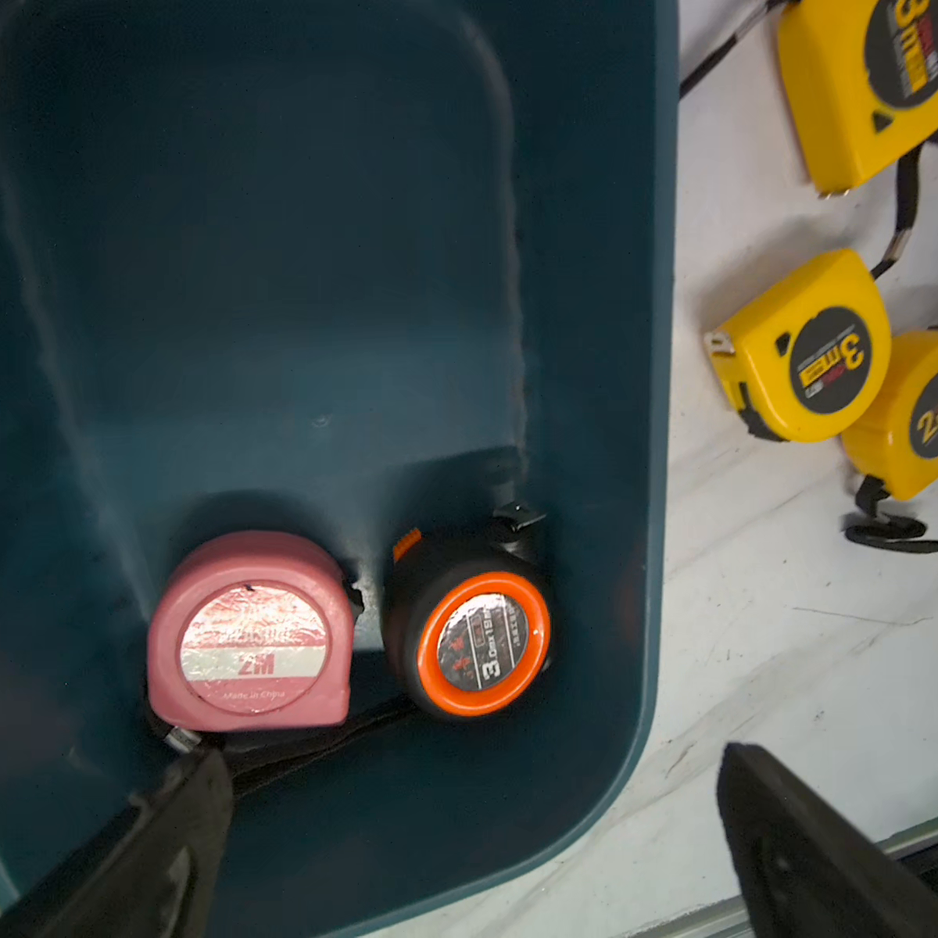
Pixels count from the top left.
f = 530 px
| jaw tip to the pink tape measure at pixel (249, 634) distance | 83 millimeters. |
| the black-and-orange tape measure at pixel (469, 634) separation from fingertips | 58 millimeters. |
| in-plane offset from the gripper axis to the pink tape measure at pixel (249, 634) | 59 millimeters to the left, 21 millimeters down. |
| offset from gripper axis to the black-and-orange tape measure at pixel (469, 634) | 5 millimeters to the right, 21 millimeters down. |
